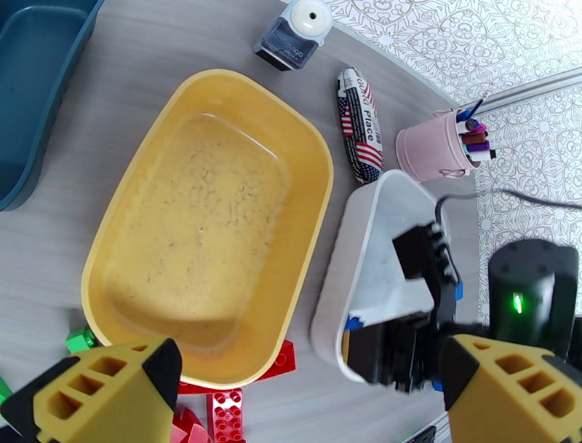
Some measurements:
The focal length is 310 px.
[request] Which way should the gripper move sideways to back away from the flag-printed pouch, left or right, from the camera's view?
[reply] left
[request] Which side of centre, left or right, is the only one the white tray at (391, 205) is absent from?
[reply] left
